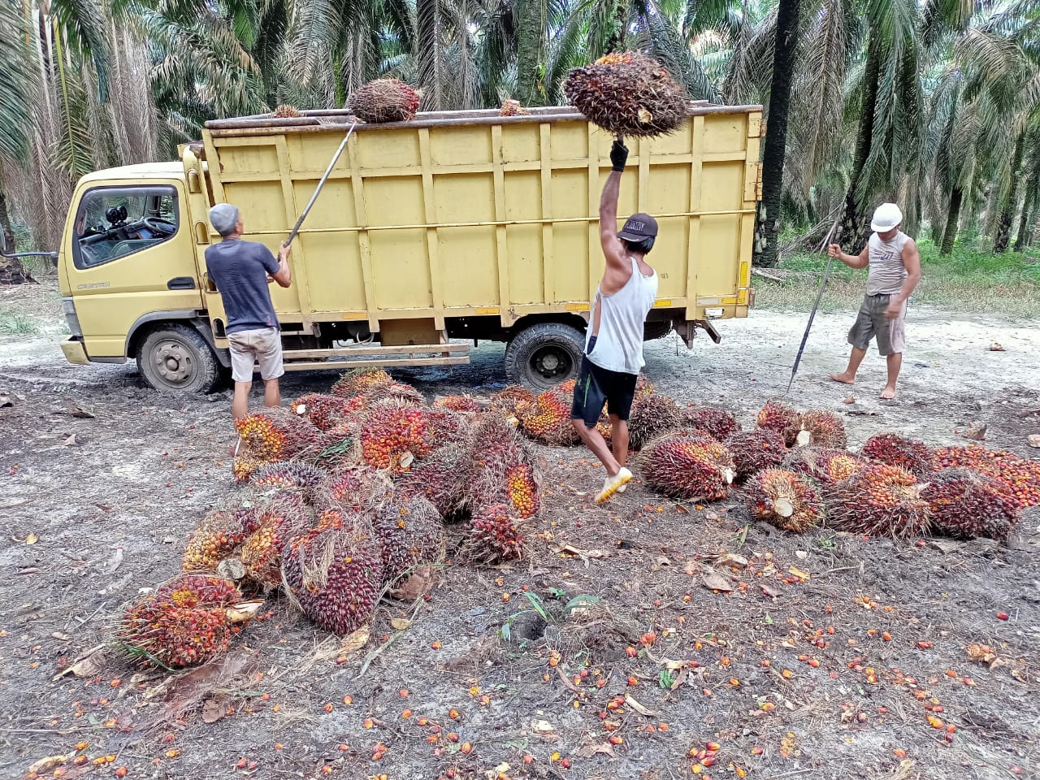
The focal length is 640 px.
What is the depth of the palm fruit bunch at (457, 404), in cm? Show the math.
Edge pixels: (433, 403), (479, 403)
True size ≈ 35.2 cm
Apparent size = 479 - 433 = 46 px
Depth = focal length × true size / apparent size = 640 × 35.2 / 46 = 489.7 cm
